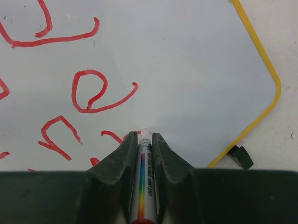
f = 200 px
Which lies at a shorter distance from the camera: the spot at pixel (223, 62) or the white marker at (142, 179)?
the white marker at (142, 179)
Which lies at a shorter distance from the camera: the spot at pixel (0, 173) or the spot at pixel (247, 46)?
the spot at pixel (0, 173)
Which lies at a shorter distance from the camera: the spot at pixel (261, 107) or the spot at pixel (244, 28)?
the spot at pixel (244, 28)
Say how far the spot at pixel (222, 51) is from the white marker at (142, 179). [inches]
5.4 in
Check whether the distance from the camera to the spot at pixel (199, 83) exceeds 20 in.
no
